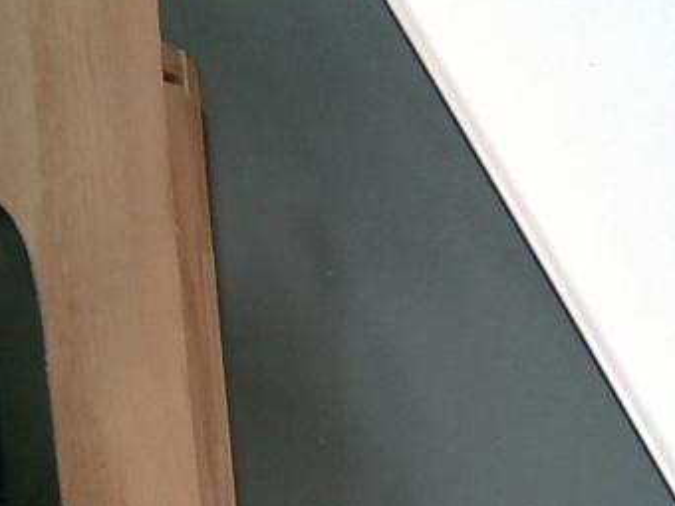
distance from camera to point (x=22, y=90)? Use centimetres. -> Its depth is about 18.1 cm.
distance from camera to point (x=421, y=401)? Use centimetres. -> Its depth is about 37.7 cm.
distance from camera to point (x=513, y=197)? Use centimetres. -> Its depth is about 35.3 cm.
distance from camera to point (x=221, y=266)? Use centimetres. -> Its depth is about 41.1 cm.
distance from camera to point (x=241, y=217)? Use centimetres. -> Its depth is about 40.5 cm.
distance from camera to point (x=477, y=189)? Use centimetres. -> Its depth is about 36.0 cm.
